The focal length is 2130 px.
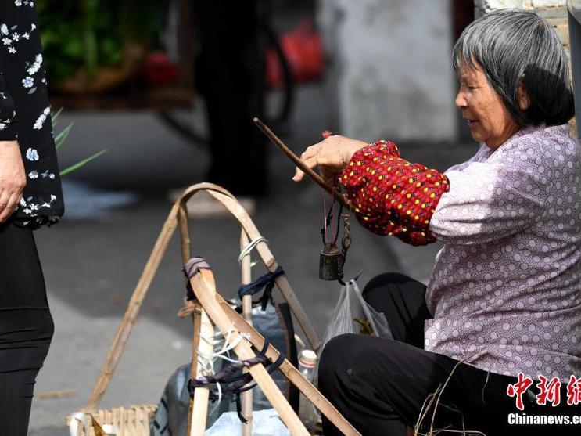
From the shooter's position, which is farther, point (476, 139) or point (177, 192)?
point (177, 192)

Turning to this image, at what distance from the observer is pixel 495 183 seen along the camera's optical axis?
4.42m

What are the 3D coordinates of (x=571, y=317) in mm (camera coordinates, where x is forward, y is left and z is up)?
(4735, -625, -221)

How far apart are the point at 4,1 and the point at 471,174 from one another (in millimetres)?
1082

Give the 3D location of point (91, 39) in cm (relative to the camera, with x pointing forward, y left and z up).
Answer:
(1238, 116, 104)

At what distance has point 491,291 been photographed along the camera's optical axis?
185 inches

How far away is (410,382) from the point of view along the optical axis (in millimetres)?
4655

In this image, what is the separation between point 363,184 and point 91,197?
9383mm

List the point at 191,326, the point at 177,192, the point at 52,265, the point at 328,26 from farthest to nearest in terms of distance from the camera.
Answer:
the point at 328,26 → the point at 177,192 → the point at 52,265 → the point at 191,326

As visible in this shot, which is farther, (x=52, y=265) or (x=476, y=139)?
(x=52, y=265)

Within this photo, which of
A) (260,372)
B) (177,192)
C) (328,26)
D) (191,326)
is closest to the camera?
(260,372)

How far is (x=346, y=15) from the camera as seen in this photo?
14.3 m

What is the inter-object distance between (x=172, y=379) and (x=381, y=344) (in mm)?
1059

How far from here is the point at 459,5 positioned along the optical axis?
1646 centimetres

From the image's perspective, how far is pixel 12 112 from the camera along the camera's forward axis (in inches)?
176

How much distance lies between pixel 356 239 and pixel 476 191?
7225 millimetres

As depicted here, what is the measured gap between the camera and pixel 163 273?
34.7ft

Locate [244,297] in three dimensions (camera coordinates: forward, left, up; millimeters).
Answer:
(5094, 110, -189)

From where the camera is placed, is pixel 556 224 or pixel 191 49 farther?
pixel 191 49

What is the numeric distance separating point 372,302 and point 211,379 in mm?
1445

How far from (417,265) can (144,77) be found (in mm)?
3157

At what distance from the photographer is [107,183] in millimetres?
14663

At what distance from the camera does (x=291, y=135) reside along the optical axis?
55.5ft
